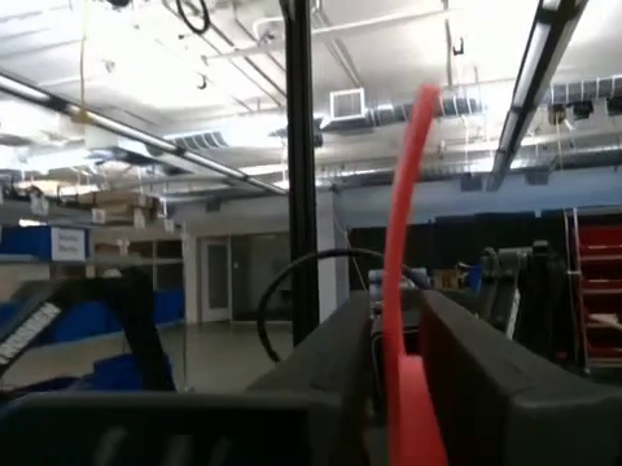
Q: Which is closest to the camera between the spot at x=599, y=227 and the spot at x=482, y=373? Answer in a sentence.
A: Looking at the spot at x=599, y=227 and the spot at x=482, y=373, the camera sits closer to the spot at x=482, y=373.
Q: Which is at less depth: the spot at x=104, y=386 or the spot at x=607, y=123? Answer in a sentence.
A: Measured from the camera, the closer of the spot at x=104, y=386 and the spot at x=607, y=123 is the spot at x=104, y=386.
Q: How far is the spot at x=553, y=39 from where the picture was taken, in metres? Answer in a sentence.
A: The distance from the camera to the spot at x=553, y=39 is 1.93 meters.
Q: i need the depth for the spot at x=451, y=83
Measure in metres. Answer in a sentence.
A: The spot at x=451, y=83 lies at roughly 3.58 meters from the camera.
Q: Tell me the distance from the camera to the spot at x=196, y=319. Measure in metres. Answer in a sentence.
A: The camera sees the spot at x=196, y=319 at a depth of 4.92 meters.
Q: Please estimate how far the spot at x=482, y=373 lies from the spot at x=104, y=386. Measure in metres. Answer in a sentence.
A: The direct distance between the spot at x=482, y=373 and the spot at x=104, y=386 works out to 3.70 meters.
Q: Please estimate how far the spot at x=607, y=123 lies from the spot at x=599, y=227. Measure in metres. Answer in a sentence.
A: The segment joining the spot at x=607, y=123 and the spot at x=599, y=227 has a length of 1.22 meters.
